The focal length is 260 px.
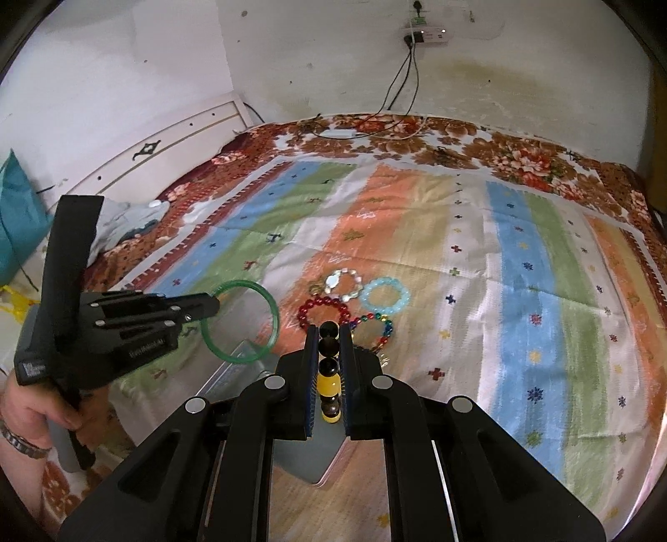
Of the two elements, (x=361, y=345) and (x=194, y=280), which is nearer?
(x=361, y=345)

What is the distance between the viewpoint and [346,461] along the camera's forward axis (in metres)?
0.20

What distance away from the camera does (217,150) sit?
1011 millimetres

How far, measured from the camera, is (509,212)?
47.2 centimetres

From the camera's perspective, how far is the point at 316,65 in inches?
33.55

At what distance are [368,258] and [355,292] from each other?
7.7cm

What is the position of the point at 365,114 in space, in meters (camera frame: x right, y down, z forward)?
(0.141, -0.682, 0.942)

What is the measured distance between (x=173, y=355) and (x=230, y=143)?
1044 mm

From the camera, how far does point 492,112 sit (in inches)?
27.76

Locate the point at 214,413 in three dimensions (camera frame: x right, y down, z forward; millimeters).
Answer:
(-37, 44, 65)

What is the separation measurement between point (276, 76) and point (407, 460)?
136.9 cm

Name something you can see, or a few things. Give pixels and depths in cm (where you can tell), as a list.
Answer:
- black-and-yellow bead bracelet (327, 385)
- grey box (300, 454): 20.5 cm

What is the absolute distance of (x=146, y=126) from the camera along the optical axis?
0.70 meters

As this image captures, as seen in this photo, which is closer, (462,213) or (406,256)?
(406,256)

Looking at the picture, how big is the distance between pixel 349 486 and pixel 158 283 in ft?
1.56

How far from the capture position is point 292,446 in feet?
0.69

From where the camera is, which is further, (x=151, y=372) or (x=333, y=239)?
(x=333, y=239)

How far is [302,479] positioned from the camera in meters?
0.18
